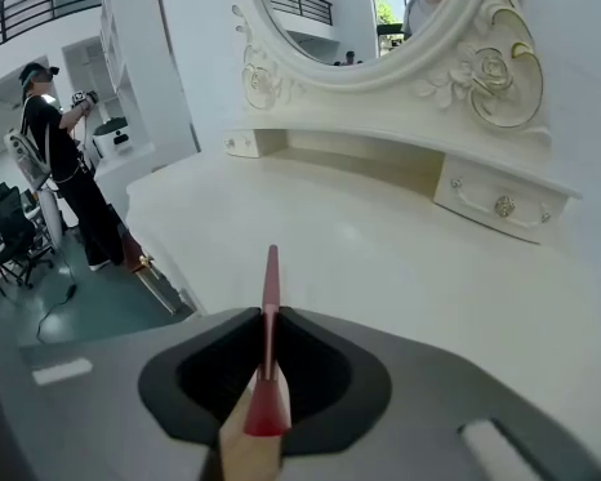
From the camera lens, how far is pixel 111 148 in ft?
4.440

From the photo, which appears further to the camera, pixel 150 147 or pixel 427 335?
pixel 150 147

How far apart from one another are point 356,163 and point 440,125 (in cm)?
17.3

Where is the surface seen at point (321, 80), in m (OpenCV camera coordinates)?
(0.055, -0.331, 0.331)

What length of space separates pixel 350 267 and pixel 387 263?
0.131 ft

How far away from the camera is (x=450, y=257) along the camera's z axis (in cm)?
19.4

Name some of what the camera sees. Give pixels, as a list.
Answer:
- red stick (268, 317)

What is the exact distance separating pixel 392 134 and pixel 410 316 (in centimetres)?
22.7

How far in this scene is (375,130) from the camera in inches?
9.87

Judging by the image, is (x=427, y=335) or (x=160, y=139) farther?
(x=160, y=139)

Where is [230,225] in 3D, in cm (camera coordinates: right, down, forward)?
(-10.0, -2.1, 26.3)

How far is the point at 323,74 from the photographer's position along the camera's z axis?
32.0cm

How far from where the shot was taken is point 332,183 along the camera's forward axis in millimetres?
327

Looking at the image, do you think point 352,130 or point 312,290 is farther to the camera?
point 352,130

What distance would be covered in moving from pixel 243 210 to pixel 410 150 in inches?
12.85

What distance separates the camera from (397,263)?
0.196 meters

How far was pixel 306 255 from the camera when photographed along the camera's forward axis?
8.40 inches

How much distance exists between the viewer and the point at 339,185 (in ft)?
1.050
